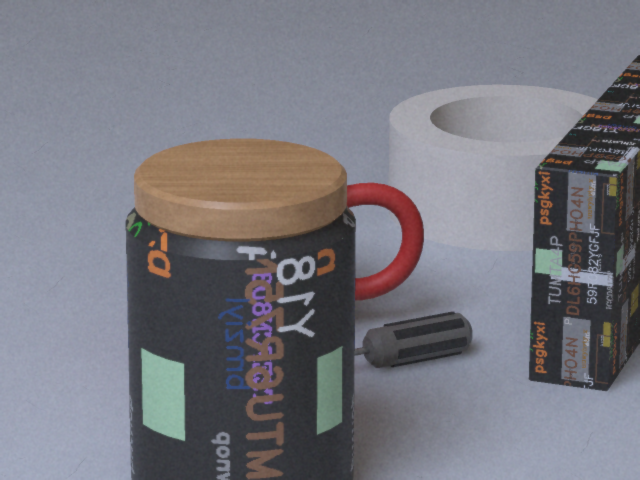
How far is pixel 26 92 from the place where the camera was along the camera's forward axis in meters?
1.577

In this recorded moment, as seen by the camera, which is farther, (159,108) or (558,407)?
(159,108)

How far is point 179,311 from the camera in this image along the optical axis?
1019 millimetres

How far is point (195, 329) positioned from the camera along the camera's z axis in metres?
1.018

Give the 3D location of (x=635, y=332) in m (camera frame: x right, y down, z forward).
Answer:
(0.137, 0.040, 1.213)

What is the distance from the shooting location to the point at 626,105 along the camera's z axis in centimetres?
123.4

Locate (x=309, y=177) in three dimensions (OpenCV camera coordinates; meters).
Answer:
(-0.004, -0.023, 1.031)

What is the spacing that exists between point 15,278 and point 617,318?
0.294 metres

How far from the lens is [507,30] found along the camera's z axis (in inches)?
67.03

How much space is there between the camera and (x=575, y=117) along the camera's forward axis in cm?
138.9

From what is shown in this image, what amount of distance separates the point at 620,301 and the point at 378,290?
115 mm

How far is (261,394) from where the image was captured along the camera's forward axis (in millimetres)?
1024

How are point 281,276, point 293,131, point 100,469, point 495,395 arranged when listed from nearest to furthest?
point 281,276 → point 100,469 → point 495,395 → point 293,131

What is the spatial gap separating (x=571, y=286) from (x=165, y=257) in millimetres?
220

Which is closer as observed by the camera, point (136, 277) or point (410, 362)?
point (136, 277)

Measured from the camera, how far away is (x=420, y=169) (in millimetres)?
1343
